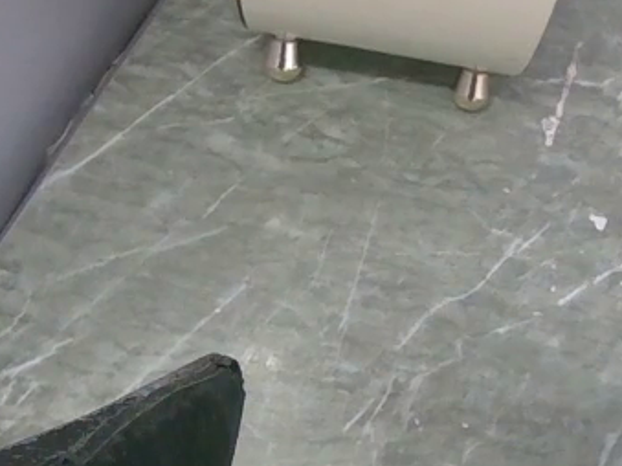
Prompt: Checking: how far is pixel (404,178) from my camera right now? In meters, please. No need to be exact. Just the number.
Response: 0.51

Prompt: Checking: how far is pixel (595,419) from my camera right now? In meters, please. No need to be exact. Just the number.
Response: 0.43

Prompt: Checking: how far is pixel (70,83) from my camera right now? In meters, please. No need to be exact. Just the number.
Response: 0.54

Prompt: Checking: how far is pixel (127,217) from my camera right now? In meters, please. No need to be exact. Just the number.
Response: 0.49

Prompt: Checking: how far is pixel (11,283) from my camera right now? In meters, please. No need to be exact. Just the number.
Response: 0.47

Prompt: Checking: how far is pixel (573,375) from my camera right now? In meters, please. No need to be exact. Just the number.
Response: 0.44

